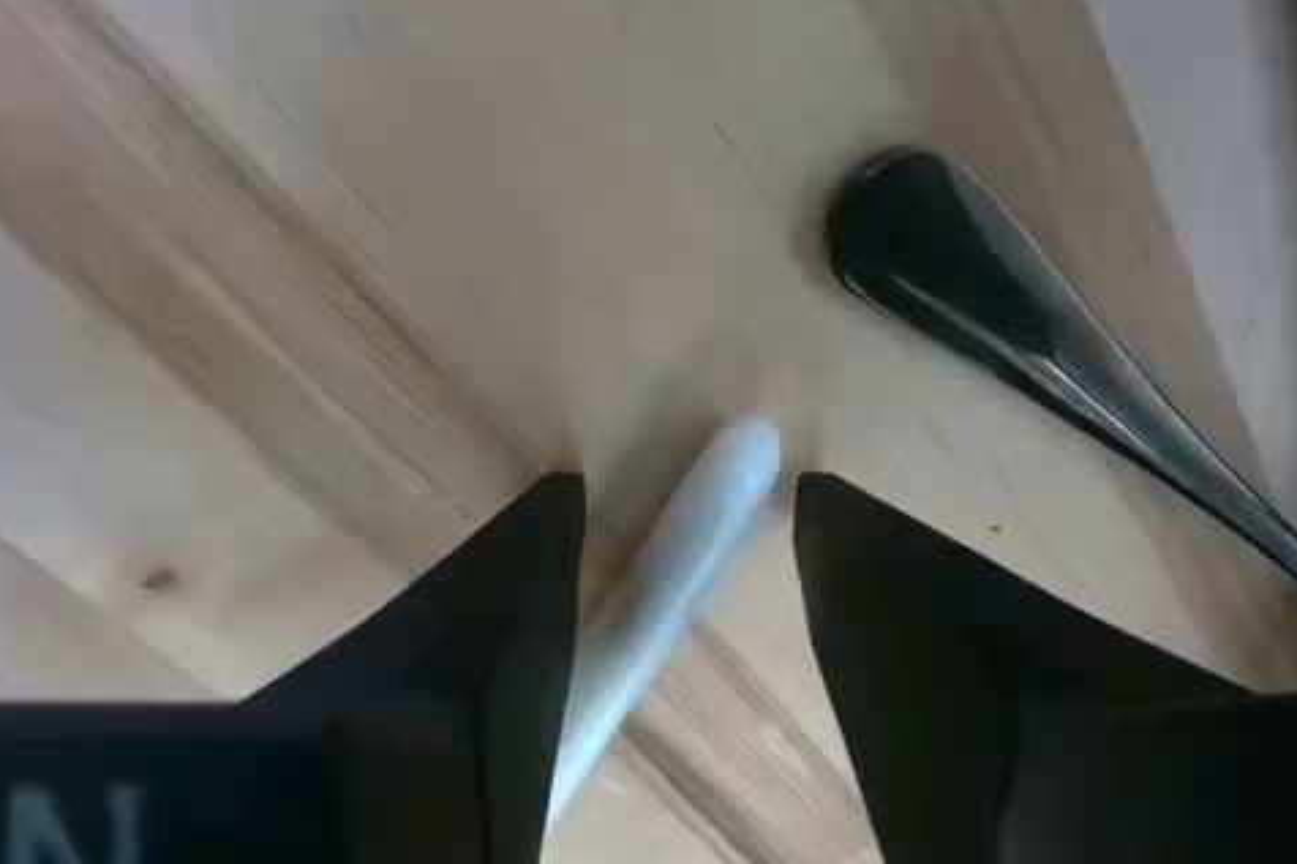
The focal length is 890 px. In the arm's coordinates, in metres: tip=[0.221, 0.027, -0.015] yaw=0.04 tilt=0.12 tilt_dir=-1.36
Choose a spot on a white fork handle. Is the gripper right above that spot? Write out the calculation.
White fork handle: pixel (668, 576)
Where the gripper would land: (711, 523)
Gap right in the picture ≈ -0.005 m
Gap up in the picture ≈ -0.004 m
Picture right, in the arm's axes = (cos(yaw), sin(yaw)) = (cos(0.04), sin(0.04)) = (0.999, 0.040)
Picture up, in the arm's axes = (-sin(yaw), cos(yaw)) = (-0.040, 0.999)
Move = gap right * picture right + gap up * picture up = -0.005 * (0.999, 0.040) + (-0.004) * (-0.040, 0.999) = (-0.005, -0.004) m
Target = tip + move = (0.221, 0.027) + (-0.005, -0.004) = (0.216, 0.023) m
Length of the move = sqrt((-0.005)^2 + (-0.004)^2) = 0.006 m
Lined up (within 0.02 m)? 0.006 < 0.02, so yes
